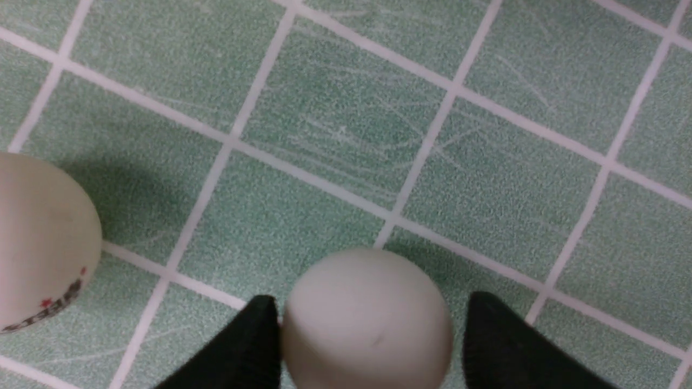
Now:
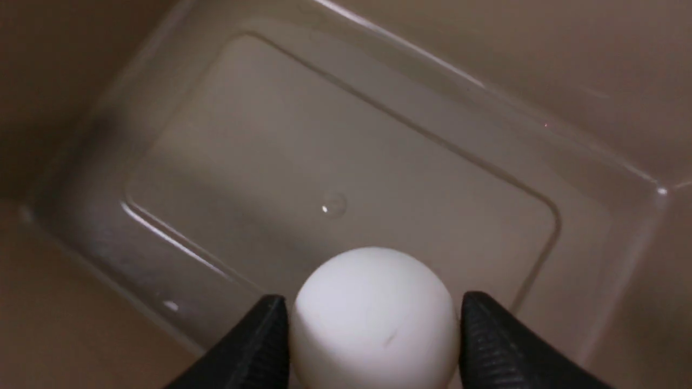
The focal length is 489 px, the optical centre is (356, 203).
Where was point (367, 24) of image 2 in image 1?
out of view
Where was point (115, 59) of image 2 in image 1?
out of view
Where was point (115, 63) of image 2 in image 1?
out of view
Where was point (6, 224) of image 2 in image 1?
out of view
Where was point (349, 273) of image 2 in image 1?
moved
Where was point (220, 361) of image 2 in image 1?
on the gripper
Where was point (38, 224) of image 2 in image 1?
out of view
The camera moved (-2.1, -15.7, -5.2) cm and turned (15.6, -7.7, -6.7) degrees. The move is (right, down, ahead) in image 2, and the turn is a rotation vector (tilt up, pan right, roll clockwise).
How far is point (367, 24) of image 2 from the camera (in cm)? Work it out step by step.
Same point in image 1: out of view, so can't triangulate
Estimated depth ~ 24.8 cm
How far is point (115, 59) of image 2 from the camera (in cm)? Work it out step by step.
Same point in image 1: out of view, so can't triangulate
Estimated depth ~ 22.8 cm
